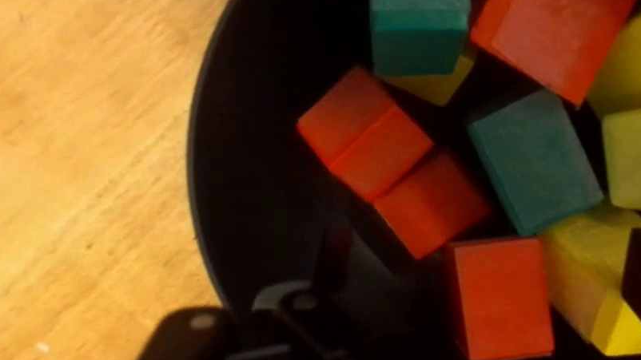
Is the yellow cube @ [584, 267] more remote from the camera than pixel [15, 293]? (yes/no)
No
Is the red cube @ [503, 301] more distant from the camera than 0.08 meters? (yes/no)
Yes
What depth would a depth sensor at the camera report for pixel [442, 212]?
0.186 meters
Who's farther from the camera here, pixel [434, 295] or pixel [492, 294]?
Pixel [434, 295]
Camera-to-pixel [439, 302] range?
0.214 meters
